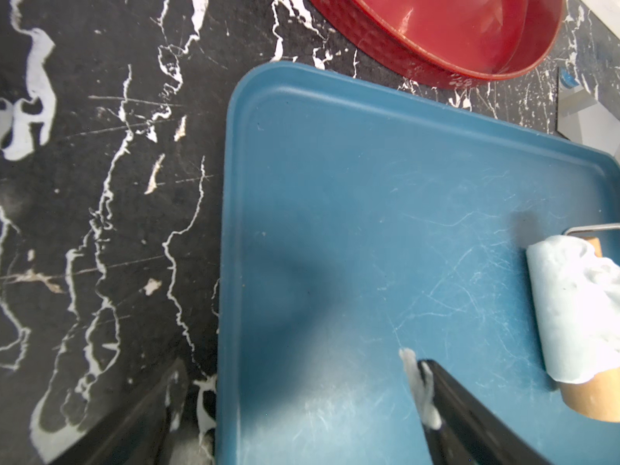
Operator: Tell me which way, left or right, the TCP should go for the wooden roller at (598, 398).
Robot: right
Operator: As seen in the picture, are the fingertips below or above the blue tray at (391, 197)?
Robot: below
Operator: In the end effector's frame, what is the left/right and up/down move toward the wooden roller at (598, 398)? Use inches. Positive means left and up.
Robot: (-7.3, -3.0)
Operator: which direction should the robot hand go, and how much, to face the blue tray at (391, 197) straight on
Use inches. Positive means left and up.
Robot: (-2.1, 1.3)
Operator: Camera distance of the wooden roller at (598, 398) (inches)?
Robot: 6.4
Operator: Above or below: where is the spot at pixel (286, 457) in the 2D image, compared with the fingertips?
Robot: below
